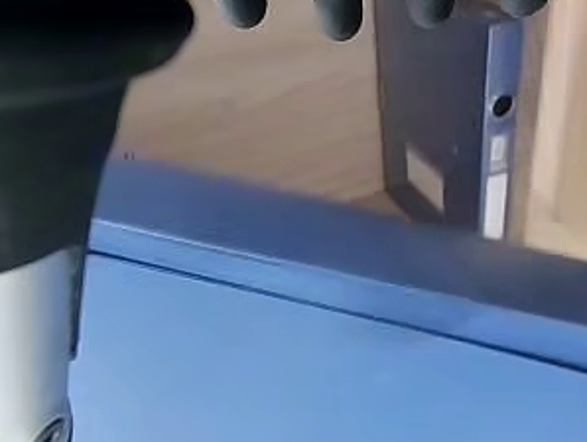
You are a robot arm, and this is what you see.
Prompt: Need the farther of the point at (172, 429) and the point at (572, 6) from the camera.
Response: the point at (572, 6)

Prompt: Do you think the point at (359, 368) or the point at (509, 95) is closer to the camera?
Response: the point at (359, 368)

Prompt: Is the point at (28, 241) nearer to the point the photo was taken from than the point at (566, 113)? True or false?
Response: true

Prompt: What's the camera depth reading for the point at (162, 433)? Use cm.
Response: about 17.7 centimeters

